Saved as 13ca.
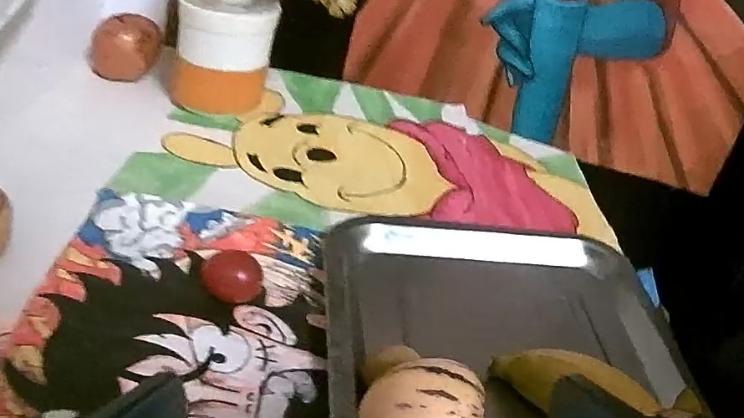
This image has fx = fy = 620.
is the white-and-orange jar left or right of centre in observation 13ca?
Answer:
left
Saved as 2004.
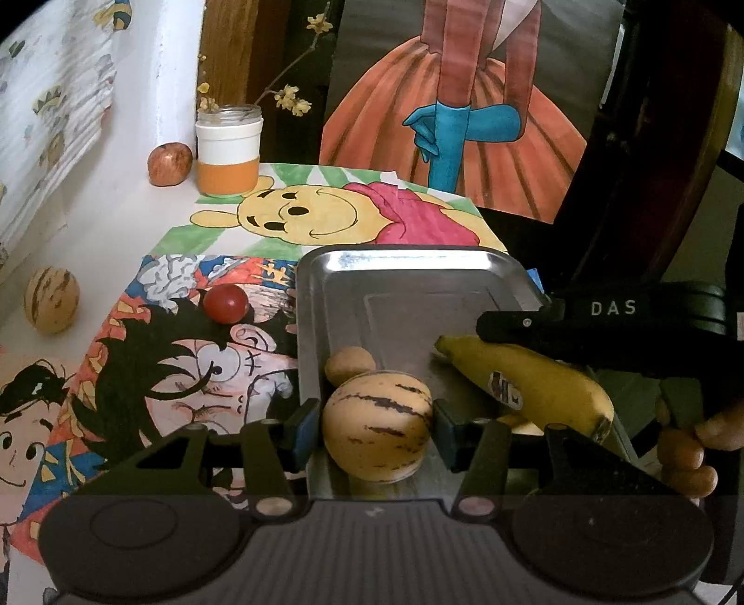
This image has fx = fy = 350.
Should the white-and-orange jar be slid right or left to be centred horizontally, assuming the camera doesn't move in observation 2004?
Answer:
right
